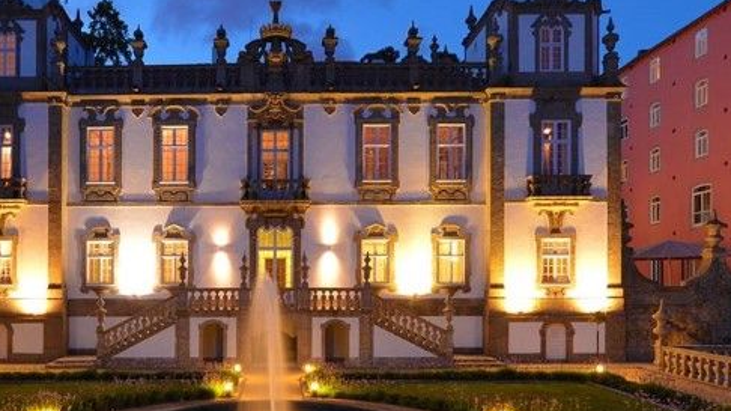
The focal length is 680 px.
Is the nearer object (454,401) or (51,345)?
(454,401)

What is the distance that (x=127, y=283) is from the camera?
26.2m

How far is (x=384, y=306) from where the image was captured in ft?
85.4

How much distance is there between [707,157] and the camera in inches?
1556

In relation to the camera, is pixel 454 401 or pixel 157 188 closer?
pixel 454 401

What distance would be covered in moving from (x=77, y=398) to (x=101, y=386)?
309cm

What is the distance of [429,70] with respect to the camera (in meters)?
29.4

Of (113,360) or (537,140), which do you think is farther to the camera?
(537,140)

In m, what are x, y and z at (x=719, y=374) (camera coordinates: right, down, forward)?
(10.69, 5.28, 22.28)

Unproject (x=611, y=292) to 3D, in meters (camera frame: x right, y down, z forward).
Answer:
(9.46, 3.55, 28.27)

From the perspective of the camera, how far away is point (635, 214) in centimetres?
4590

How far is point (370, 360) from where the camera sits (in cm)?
2502

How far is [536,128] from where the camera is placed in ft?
94.9

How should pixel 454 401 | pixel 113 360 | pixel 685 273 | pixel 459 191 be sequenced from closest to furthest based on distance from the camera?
pixel 454 401 < pixel 113 360 < pixel 459 191 < pixel 685 273

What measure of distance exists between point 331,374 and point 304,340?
4242 mm

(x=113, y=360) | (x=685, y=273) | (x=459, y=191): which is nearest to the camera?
(x=113, y=360)

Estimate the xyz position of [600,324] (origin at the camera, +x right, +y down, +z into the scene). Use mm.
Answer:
(9036, 4768, 27987)

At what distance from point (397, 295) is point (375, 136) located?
258 inches

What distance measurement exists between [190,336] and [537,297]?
1375cm

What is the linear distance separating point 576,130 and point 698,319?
342 inches

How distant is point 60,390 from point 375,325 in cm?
1196

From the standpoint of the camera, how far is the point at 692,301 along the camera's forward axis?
28267 millimetres

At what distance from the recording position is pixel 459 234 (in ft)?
92.6
